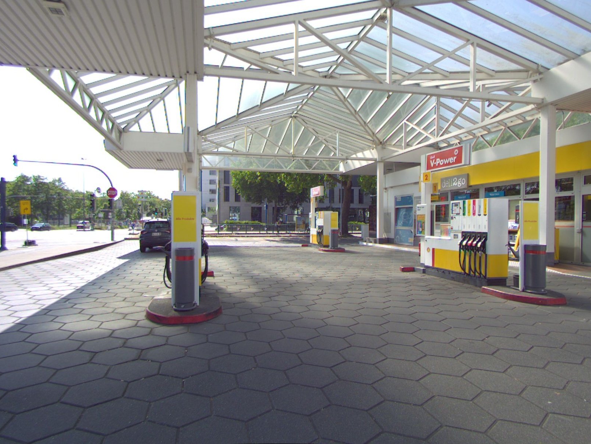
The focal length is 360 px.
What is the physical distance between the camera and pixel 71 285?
756 centimetres

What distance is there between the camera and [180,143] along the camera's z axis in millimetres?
7360

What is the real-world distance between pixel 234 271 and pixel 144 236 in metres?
8.94

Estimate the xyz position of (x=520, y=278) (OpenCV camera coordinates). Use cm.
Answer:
(449, 108, 747)

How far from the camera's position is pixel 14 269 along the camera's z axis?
9401 millimetres

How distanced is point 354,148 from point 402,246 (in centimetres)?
662

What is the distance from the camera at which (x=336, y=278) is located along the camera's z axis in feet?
29.6

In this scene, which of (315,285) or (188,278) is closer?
(188,278)

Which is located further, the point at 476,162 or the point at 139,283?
the point at 476,162

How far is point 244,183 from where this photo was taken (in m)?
69.5

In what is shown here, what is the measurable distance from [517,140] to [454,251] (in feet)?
23.2

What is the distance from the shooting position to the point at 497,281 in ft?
26.9

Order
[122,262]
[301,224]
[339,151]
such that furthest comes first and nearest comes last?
1. [301,224]
2. [339,151]
3. [122,262]

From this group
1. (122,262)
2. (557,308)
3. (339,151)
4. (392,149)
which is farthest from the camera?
(339,151)

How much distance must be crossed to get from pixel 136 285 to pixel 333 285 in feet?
14.1

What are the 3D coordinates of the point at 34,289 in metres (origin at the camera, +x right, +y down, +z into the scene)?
(-5.15, 1.28, 6.95)

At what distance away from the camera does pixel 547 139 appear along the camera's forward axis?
1181 centimetres

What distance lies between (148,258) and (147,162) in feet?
42.7

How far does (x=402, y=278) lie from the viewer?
8.92 m

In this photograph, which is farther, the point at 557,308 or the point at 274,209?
the point at 274,209

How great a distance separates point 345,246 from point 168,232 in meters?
14.0

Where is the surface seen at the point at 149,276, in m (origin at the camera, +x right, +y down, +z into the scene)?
(-3.65, 1.31, 8.87)

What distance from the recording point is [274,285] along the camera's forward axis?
803 cm
